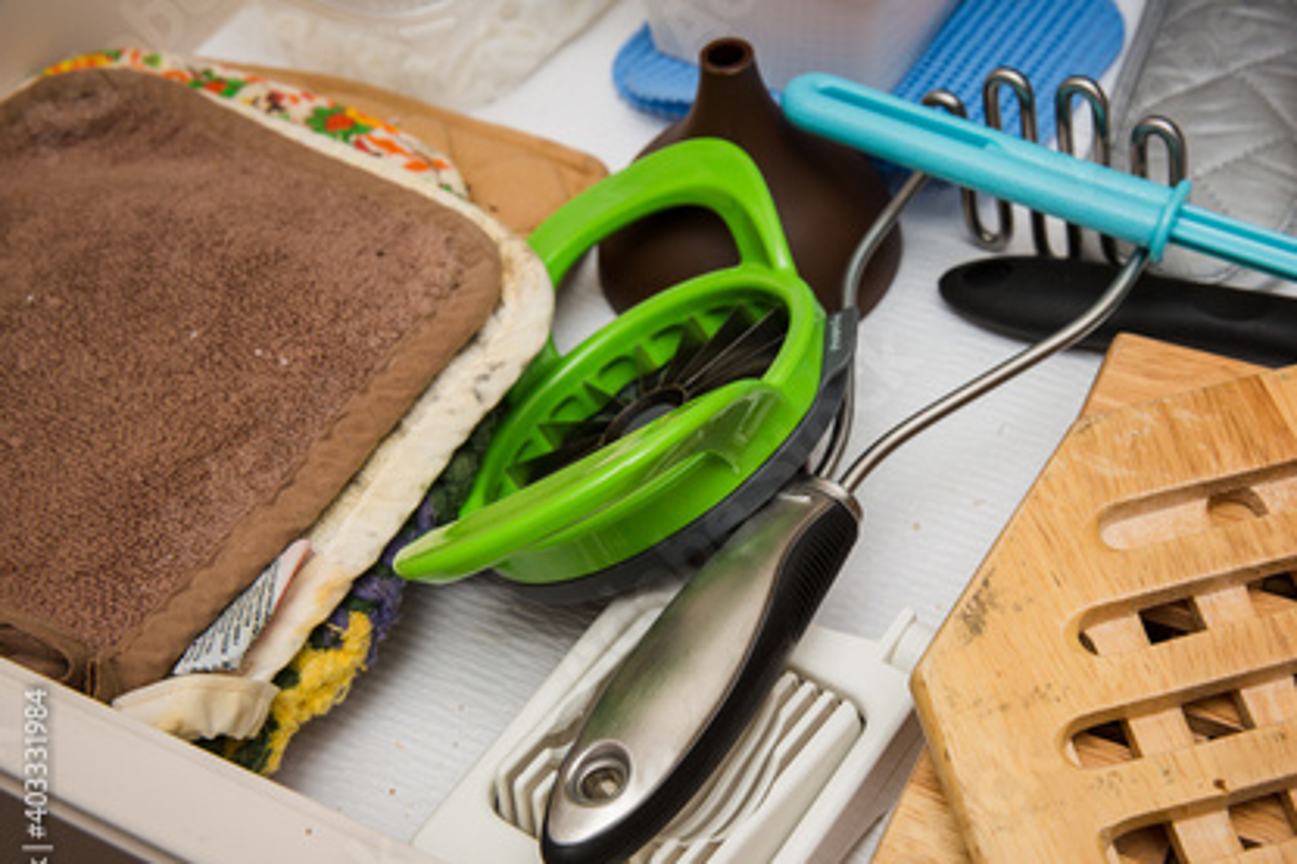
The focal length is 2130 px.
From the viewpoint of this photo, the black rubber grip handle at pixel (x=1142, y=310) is 23.0 in away.
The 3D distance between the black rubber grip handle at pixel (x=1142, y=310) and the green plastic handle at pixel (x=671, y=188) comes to 5.4 in.
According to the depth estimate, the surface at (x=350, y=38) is 27.2 in from the camera.
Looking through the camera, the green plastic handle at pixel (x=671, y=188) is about 23.6 in away.
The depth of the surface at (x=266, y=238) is 22.7 in.
